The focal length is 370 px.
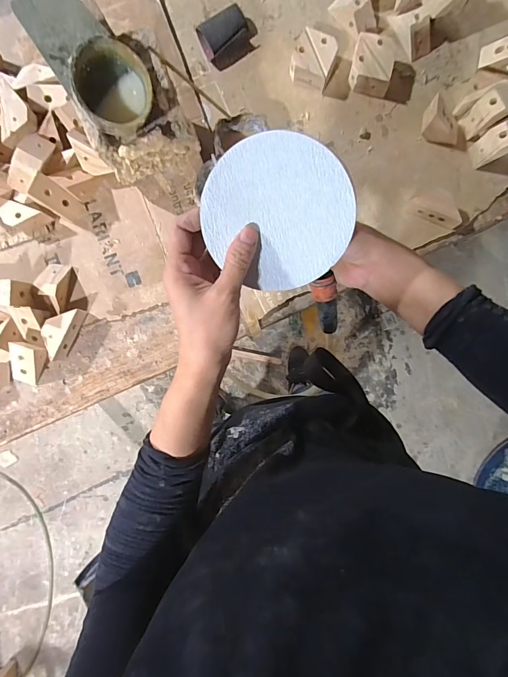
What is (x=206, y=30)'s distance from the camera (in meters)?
0.561

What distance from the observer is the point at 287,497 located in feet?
0.859

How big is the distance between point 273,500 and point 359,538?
7.8cm

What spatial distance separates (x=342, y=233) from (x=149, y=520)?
29.0 cm

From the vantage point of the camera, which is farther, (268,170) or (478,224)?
(478,224)

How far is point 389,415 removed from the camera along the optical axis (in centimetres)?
136.6

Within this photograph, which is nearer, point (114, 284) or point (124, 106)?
point (124, 106)

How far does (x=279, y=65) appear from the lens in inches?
23.06

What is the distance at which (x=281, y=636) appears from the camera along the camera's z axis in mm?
176

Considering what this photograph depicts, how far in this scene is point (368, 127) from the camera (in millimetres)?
582

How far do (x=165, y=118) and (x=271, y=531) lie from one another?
1.492ft

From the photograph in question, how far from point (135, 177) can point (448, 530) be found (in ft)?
1.567

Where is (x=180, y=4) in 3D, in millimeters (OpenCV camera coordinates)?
(-119, -536, 587)

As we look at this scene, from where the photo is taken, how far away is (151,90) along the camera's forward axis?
1.309 feet

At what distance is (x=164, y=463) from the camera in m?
0.309

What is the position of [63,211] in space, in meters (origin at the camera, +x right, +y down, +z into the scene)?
(-0.292, -0.194, 0.559)

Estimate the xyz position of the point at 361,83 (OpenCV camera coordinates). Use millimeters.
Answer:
(167, -395, 567)

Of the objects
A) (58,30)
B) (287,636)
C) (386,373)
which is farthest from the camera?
(386,373)

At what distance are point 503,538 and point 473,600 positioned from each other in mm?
33

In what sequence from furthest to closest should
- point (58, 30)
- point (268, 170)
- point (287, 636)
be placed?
point (58, 30) → point (268, 170) → point (287, 636)

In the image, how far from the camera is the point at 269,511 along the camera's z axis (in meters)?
0.250

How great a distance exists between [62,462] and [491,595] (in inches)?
58.14
